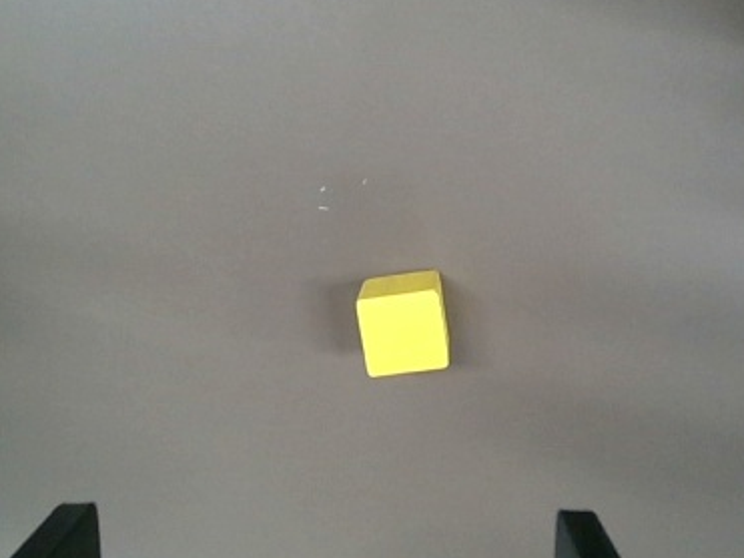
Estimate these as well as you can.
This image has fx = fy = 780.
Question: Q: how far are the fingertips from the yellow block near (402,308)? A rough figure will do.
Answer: 12 in

